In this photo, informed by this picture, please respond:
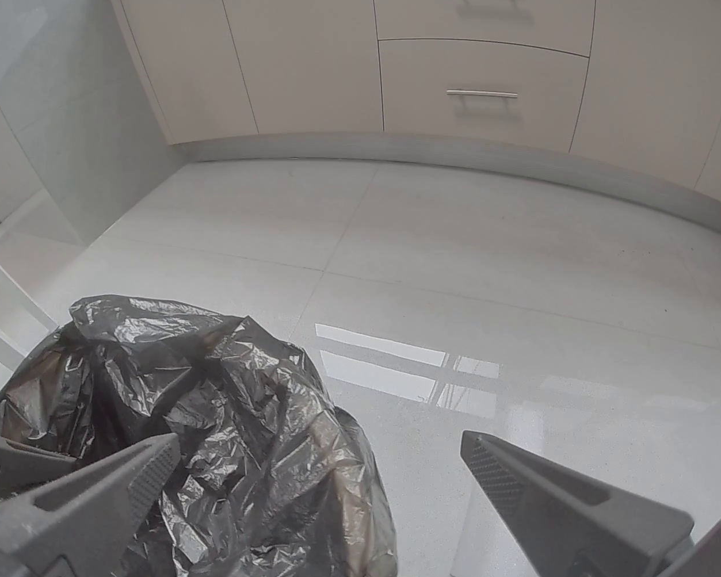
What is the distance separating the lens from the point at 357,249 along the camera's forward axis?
0.582m

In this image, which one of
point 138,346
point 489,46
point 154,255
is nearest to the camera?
point 138,346

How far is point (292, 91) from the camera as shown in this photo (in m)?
0.679

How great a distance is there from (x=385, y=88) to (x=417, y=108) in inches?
3.49

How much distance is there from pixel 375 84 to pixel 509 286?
1.744ft

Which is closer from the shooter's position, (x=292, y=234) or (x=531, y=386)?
(x=531, y=386)

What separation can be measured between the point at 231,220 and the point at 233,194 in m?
0.140

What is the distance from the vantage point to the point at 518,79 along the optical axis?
20.68 inches

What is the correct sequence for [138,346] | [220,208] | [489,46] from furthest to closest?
1. [220,208]
2. [489,46]
3. [138,346]

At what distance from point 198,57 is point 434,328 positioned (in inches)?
36.43

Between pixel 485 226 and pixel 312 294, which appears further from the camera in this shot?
pixel 485 226

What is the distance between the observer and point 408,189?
0.722m

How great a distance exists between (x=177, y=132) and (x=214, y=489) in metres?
1.113

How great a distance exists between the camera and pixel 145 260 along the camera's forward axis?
0.611 metres

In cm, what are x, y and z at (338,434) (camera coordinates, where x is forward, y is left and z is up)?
(12.0, 0.8, -6.3)

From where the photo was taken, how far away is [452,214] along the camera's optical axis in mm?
644

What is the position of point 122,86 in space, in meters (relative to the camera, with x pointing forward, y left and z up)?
(0.642, 0.728, 0.658)

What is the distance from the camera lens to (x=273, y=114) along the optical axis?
2.427 feet

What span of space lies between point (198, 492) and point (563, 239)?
28.10 inches

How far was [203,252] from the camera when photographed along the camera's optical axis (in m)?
0.611

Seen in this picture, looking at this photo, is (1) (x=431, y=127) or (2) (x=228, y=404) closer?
(2) (x=228, y=404)

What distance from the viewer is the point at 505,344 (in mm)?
423

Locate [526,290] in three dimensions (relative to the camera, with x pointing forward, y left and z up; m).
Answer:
(0.488, -0.287, -0.003)
